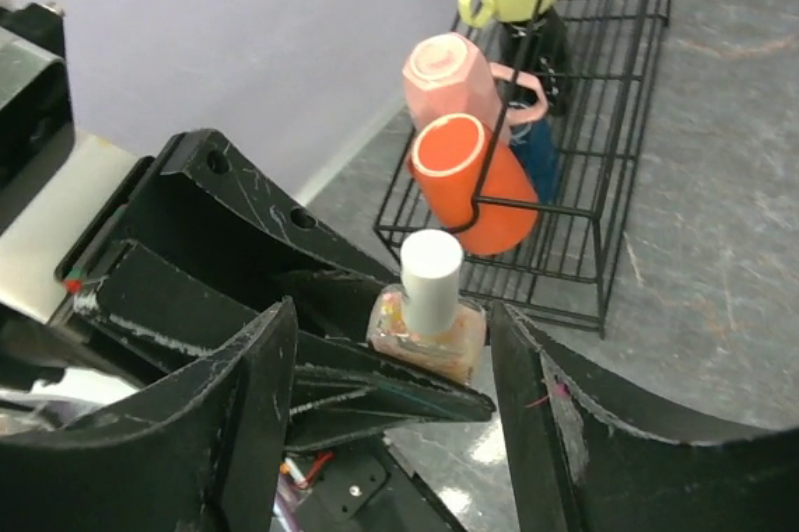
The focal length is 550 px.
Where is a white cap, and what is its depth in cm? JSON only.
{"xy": [433, 255], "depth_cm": 14.0}
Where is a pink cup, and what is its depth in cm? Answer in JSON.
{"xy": [448, 76], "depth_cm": 42.9}
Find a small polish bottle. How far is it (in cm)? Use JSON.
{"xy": [428, 328], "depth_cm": 15.7}
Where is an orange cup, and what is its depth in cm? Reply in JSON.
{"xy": [448, 154], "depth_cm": 40.1}
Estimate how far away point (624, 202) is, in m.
0.60
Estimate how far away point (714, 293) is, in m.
0.53
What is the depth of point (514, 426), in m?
0.12
